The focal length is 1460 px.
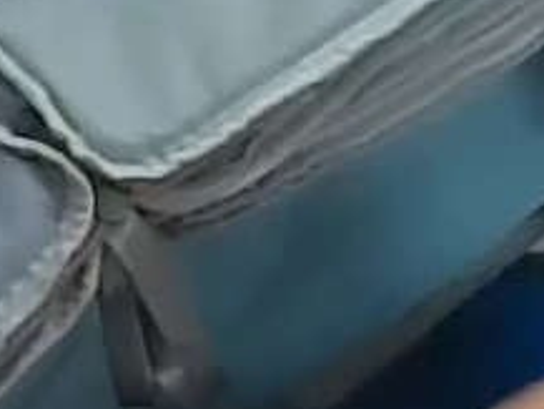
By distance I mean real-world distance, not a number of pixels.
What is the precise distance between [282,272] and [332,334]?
83mm

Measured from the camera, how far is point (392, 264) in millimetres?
729

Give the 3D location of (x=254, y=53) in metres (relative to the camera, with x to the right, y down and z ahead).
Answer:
(-0.005, -0.044, 0.425)

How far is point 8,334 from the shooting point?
1.286 ft

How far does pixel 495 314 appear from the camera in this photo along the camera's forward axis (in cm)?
126.9

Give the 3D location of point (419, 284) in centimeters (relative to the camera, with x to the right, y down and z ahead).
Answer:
(7.6, 4.1, 76.2)

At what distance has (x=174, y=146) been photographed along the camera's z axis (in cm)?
40.5

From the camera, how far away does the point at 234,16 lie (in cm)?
43.3

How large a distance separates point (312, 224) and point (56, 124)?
0.866 ft

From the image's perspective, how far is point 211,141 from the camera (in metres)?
0.409

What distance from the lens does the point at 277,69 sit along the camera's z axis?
422mm

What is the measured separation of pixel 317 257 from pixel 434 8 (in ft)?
0.811

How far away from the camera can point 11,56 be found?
41.6 cm

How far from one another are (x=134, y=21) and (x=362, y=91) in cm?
7.3

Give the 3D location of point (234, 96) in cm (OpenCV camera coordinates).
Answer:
(-1.1, -3.1, 41.6)

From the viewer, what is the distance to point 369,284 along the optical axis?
721 mm
